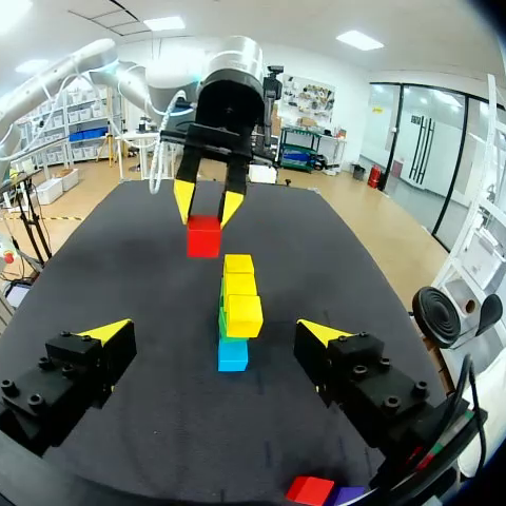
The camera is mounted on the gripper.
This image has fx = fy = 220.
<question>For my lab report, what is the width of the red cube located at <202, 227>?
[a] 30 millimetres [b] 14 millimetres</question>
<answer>a</answer>
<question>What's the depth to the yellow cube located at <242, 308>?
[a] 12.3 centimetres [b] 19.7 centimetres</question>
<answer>b</answer>
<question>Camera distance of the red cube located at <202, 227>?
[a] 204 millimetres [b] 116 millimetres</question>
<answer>a</answer>
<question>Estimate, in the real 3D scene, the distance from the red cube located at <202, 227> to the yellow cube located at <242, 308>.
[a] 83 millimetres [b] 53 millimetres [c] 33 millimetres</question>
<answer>a</answer>
